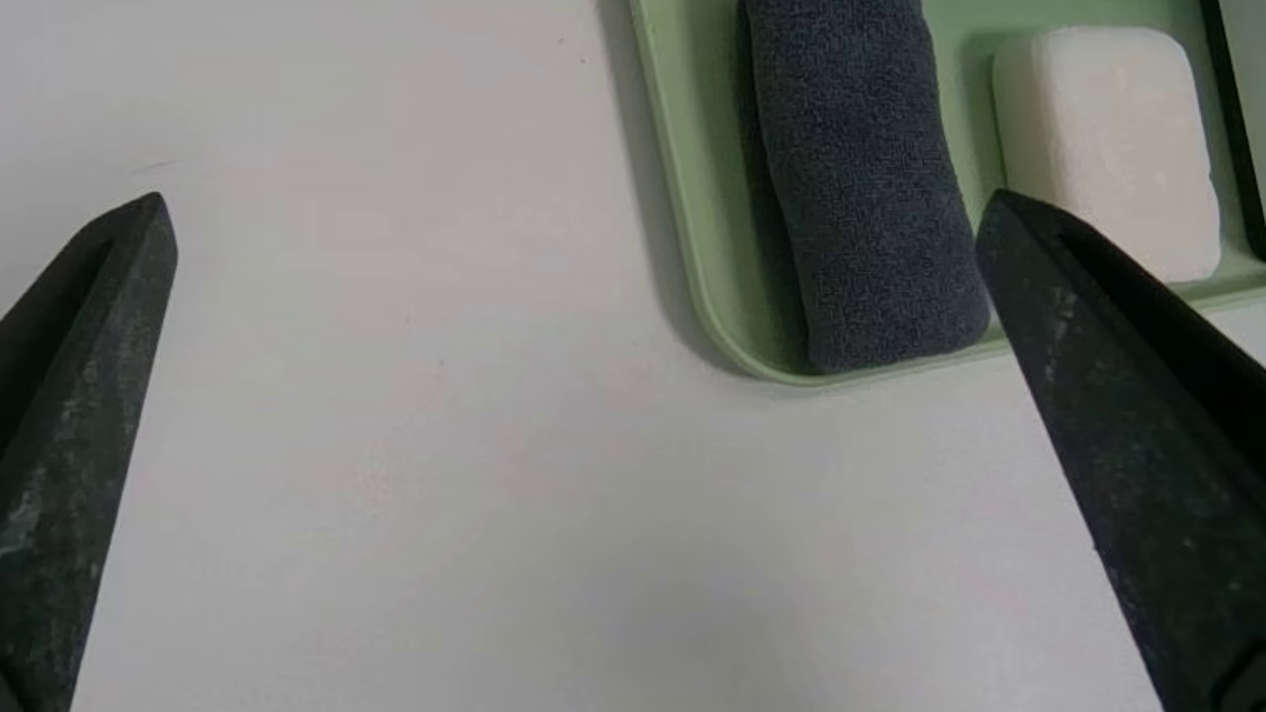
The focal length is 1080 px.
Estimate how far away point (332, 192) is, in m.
0.311
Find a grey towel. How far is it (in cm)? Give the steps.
Pixel: (841, 45)
Opposite edges: (768, 166), (941, 130)
Size in pixels = √((941 - 768)² + (166 - 130)²) = 177 px
Actual size ≈ 4.9 cm
Depth = focal length × actual size / size in pixels = 1080 × 4.9 / 177 = 29.9 cm
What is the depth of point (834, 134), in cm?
30.3
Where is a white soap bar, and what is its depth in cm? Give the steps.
Pixel: (1093, 84)
Opposite edges: (1006, 174), (1205, 141)
Size in pixels = √((1205 - 1006)² + (174 - 141)²) = 202 px
Actual size ≈ 6.4 cm
Depth = focal length × actual size / size in pixels = 1080 × 6.4 / 202 = 34.2 cm
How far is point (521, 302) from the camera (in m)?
0.317
